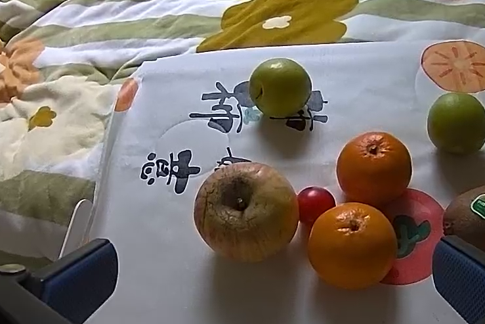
- Is the width of the brown apple at pixel (x=246, y=211) too great for fingers that open to 4.3 centimetres?
A) No B) Yes
- B
- quick one: does the kiwi at pixel (x=483, y=217) move right or left to get to the brown apple at pixel (x=246, y=211)?
A) left B) right
- A
